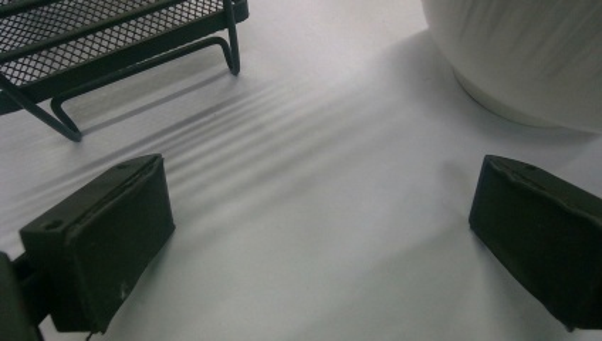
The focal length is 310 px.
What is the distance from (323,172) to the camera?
0.107 m

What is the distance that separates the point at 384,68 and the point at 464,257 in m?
0.081

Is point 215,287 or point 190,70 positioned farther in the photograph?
point 190,70

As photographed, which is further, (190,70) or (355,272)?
(190,70)

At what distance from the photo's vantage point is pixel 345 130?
0.379ft

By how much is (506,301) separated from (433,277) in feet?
0.068

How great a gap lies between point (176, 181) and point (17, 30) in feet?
0.372

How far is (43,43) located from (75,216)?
0.049m

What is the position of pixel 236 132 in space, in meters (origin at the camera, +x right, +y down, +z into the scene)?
(-0.024, -0.014, 0.114)

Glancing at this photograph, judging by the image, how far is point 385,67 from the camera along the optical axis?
132 millimetres

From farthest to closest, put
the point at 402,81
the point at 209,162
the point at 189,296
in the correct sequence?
1. the point at 402,81
2. the point at 209,162
3. the point at 189,296

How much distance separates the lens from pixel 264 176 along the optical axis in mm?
105

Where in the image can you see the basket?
(107, 43)

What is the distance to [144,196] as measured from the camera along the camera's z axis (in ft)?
0.245

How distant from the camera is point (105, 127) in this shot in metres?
0.115

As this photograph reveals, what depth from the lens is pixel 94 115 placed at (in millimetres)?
117

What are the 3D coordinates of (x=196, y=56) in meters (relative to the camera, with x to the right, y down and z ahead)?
(-0.045, -0.050, 0.134)

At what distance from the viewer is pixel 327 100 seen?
12.3 cm
